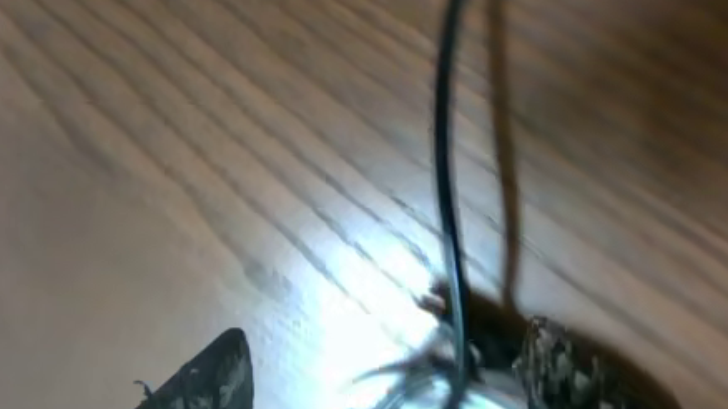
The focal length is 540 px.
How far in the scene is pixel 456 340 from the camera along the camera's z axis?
0.162 m

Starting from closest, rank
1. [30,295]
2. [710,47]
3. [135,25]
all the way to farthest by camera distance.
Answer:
[710,47]
[135,25]
[30,295]

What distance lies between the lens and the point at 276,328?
0.189m

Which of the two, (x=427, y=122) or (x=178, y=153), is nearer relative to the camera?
(x=427, y=122)

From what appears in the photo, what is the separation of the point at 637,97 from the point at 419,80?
0.055m

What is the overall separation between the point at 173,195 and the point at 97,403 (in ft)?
0.370

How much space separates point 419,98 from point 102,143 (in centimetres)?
12.6

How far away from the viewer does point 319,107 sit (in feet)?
0.531

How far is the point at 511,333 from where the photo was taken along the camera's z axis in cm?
15.4

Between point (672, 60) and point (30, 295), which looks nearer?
point (672, 60)

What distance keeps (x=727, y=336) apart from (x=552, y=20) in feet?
0.292

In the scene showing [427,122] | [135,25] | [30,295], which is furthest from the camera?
[30,295]

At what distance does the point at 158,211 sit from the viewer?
0.651 feet

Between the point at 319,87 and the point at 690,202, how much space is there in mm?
103

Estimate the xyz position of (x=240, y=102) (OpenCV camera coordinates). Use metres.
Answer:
(-0.040, -0.033, 0.173)

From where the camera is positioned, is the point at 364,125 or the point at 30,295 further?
the point at 30,295

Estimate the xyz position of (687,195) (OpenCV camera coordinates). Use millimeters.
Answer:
(78, -2, 128)

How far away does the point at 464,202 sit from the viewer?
0.495ft

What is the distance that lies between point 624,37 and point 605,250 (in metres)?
0.053

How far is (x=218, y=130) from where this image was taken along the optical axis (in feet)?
0.588

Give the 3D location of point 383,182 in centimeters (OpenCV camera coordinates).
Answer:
(0.6, -0.7, 15.9)

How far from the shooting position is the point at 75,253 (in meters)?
0.223

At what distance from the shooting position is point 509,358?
0.156 metres
